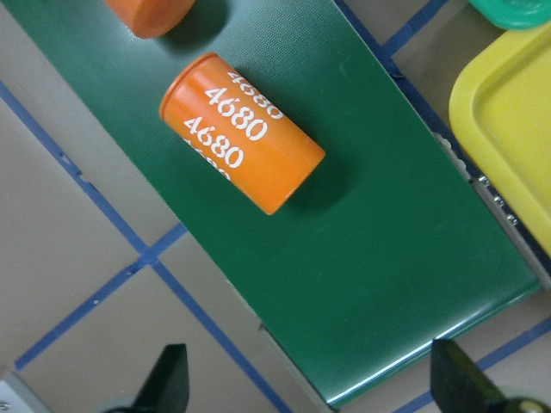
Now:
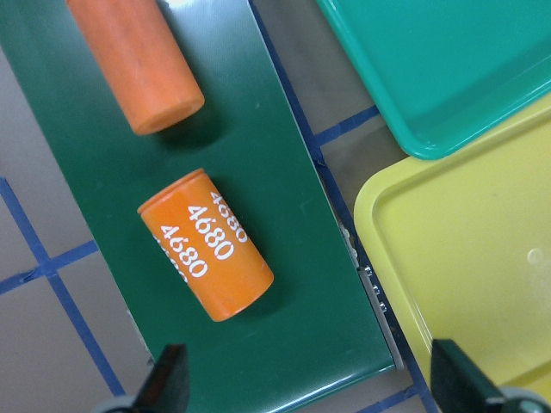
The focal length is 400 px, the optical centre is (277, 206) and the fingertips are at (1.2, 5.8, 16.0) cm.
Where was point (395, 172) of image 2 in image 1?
[493, 55]
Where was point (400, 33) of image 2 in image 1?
out of view
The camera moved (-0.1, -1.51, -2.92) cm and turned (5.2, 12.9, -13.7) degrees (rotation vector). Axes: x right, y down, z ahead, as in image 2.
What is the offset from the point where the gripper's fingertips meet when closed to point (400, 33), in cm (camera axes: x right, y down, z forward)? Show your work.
Match in image 1: out of view, so can't triangulate
Estimated depth: about 31.5 cm
Right of the camera = (x - centre x) * depth / focal length = (400 - 277) * 31.5 / 400 = 9.7 cm
Down from the camera = (y - centre y) * depth / focal length = (33 - 206) * 31.5 / 400 = -13.6 cm
From the fingertips = (right, down, depth) - fingertips = (9.7, -13.6, 31.5) - (1.2, 5.8, 16.0) = (8.5, -19.4, 15.5) cm
Between the fingers? no
